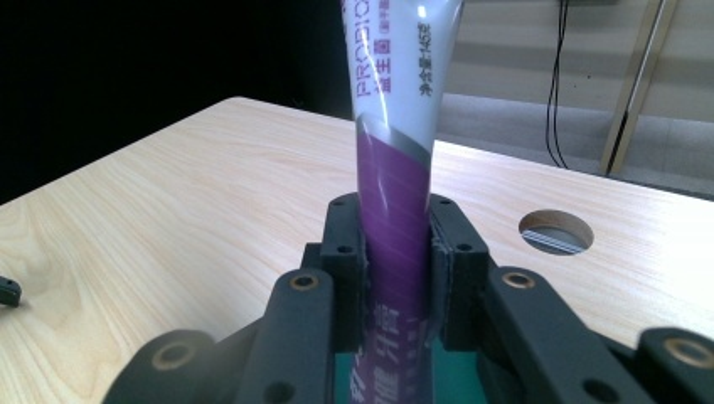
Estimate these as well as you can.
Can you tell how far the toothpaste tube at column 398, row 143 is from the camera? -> 76 mm.
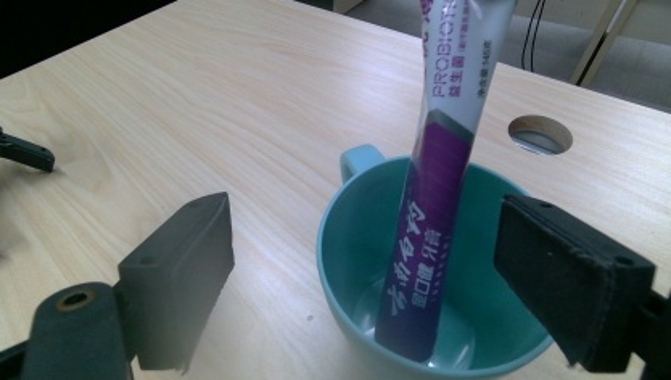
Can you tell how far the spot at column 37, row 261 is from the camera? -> 256 mm.
